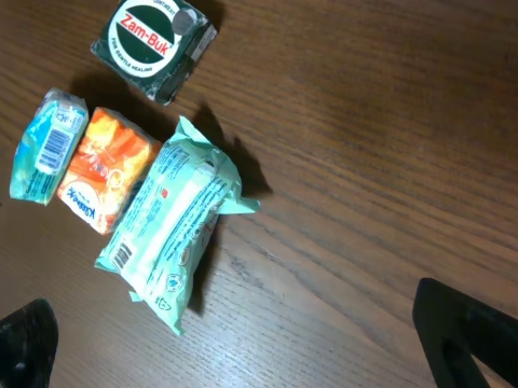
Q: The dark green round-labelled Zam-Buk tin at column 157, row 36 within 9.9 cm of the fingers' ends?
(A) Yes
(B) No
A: B
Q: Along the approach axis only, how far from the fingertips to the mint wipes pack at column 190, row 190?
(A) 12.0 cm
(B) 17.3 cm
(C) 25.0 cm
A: A
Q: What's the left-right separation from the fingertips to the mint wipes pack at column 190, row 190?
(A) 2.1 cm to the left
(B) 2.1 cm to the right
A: A
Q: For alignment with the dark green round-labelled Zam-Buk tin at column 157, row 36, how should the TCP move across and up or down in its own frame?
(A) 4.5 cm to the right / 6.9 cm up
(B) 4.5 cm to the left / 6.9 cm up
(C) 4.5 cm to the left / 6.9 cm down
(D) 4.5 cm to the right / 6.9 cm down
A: B
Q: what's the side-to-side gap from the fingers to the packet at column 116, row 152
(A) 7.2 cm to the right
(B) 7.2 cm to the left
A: B
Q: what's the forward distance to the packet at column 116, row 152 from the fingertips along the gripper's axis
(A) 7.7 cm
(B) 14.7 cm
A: B
